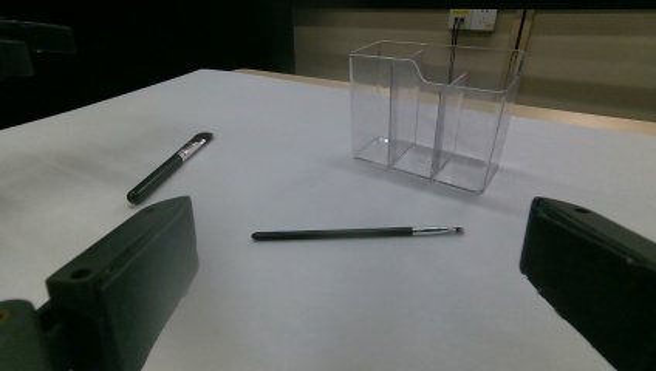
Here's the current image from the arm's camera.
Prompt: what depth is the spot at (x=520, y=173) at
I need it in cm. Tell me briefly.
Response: The estimated depth of the spot at (x=520, y=173) from the camera is 29.2 cm.

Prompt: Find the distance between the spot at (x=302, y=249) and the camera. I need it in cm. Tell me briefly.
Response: The z-distance from the camera to the spot at (x=302, y=249) is 23.1 cm.

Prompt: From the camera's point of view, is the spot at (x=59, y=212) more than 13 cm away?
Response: Yep.

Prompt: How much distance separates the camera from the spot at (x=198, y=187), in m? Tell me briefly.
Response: In this image, the depth of the spot at (x=198, y=187) is roughly 0.308 m.

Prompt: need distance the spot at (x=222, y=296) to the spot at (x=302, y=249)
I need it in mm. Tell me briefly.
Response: A string stretched from the spot at (x=222, y=296) to the spot at (x=302, y=249) would measure 59 mm.

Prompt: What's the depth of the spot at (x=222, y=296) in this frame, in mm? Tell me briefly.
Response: The depth of the spot at (x=222, y=296) is 203 mm.

